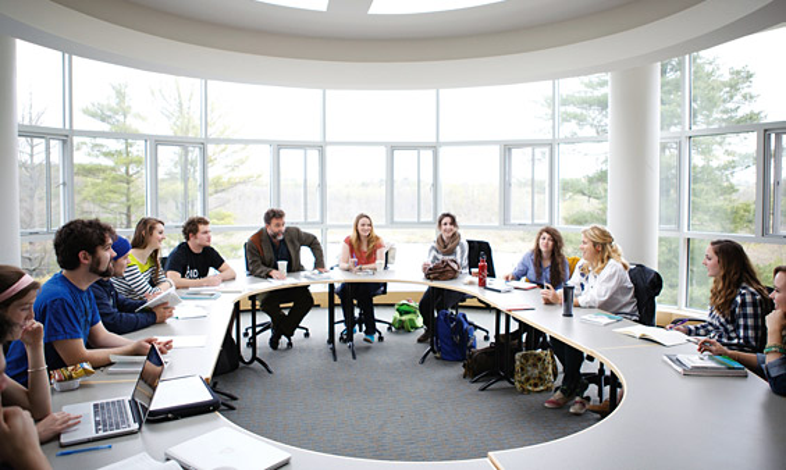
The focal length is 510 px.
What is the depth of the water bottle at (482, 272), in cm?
439.1
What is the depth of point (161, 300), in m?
3.06
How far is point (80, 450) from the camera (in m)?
1.52
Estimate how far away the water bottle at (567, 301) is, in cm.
336.9
